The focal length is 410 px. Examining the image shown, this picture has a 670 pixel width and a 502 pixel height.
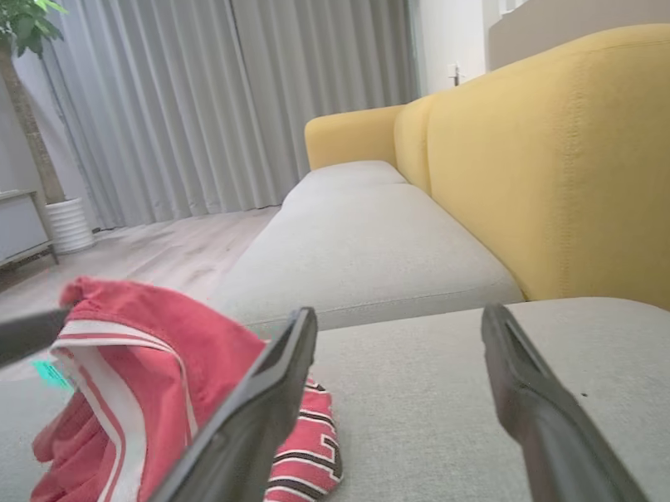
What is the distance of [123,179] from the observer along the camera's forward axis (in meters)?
3.90

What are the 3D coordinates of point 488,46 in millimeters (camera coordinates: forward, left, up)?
(1667, -628, 837)

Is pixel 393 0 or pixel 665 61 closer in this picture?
pixel 665 61

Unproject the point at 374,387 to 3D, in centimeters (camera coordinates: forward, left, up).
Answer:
(33.9, -3.4, -11.7)

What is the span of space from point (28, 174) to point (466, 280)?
11.681 ft

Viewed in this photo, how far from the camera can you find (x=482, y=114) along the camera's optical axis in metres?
0.86

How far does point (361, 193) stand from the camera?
1.47 metres

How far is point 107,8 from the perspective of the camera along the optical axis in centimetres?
355.7

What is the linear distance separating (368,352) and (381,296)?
23.6 cm

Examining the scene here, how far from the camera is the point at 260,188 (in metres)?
3.86

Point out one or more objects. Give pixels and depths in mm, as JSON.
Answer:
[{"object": "garment", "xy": [134, 386], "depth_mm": 242}, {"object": "yellow backrest", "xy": [575, 162], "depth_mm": 533}, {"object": "potted plant", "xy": [29, 127], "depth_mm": 3195}]

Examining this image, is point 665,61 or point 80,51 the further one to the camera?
point 80,51

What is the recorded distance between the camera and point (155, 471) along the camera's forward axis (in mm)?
207

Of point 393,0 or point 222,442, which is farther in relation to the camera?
point 393,0

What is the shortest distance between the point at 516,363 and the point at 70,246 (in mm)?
3673

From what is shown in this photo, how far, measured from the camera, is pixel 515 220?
0.69 meters

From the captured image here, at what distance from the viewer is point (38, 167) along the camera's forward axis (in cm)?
324.8

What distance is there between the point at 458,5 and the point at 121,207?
326.5 centimetres
